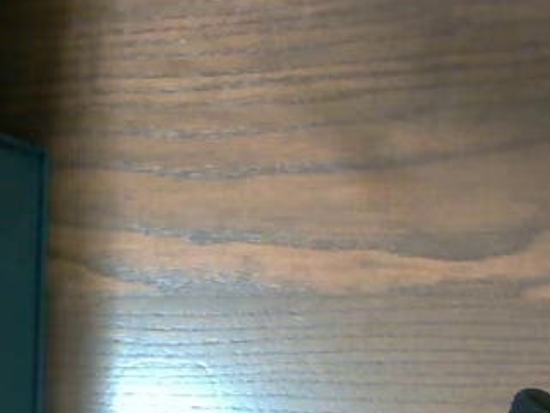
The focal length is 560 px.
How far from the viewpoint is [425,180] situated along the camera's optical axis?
0.214 m

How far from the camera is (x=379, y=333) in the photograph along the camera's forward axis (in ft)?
0.696

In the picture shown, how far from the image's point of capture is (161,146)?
0.229 m

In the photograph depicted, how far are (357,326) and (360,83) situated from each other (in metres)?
0.093

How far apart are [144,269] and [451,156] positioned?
12.8 cm

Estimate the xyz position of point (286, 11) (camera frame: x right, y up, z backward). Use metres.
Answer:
(0.004, 0.077, -0.226)

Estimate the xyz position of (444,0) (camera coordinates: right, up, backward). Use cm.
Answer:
(6.3, 7.7, -21.7)

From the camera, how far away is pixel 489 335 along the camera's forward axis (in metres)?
0.207

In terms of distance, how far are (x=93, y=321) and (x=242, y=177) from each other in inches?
3.46

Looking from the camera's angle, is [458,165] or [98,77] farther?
[98,77]

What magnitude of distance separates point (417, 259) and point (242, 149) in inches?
3.13

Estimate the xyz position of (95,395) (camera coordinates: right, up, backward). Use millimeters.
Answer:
(-76, -80, -226)

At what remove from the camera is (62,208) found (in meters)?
0.234

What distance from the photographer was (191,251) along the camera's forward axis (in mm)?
224

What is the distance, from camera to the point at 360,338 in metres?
0.213

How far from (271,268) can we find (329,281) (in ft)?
0.076

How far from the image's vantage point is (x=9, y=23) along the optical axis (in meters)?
0.243

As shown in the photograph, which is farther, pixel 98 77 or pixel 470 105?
pixel 98 77

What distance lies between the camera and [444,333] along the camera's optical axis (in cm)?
20.9

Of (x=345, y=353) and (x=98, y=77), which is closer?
(x=345, y=353)

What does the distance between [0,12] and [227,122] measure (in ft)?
0.389
